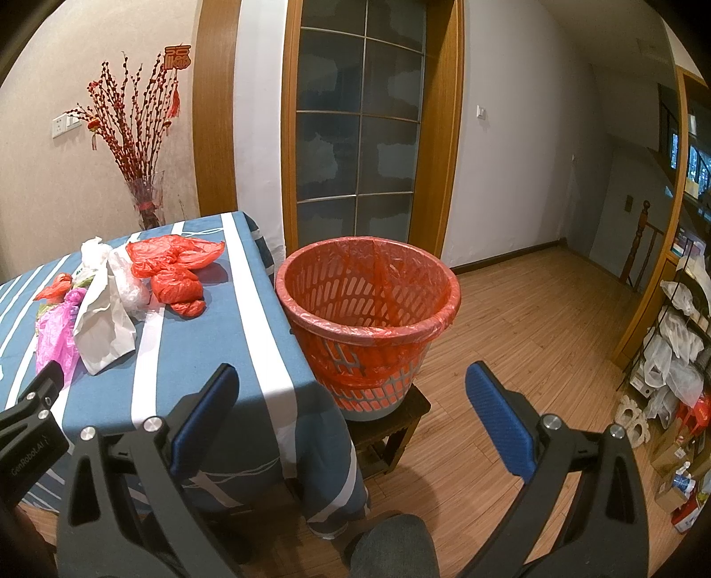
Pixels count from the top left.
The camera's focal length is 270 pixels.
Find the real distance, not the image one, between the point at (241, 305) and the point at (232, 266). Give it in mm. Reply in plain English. Straight-line distance, the point at (241, 305) to the point at (232, 266): 114 mm.
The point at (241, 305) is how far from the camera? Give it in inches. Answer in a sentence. The range from the camera to the point at (241, 305) is 12.7 in.
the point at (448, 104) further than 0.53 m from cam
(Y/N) Y
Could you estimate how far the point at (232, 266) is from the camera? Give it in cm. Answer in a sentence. The point at (232, 266) is at a depth of 40.5 cm.
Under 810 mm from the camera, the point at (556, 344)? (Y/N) N
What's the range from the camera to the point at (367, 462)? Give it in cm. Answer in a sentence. The point at (367, 462) appears at a camera distance of 78.3 cm.
